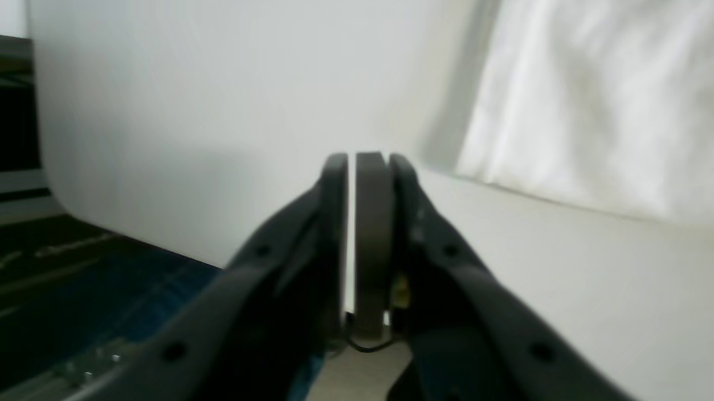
How far is the surface at (51,161) from me, looking through this camera?
around 36.5 centimeters

Which one is less deep in the scene, the surface at (325,12) or the surface at (614,277)?
the surface at (614,277)

Camera-to-surface at (195,123) range?
around 29.5 centimeters

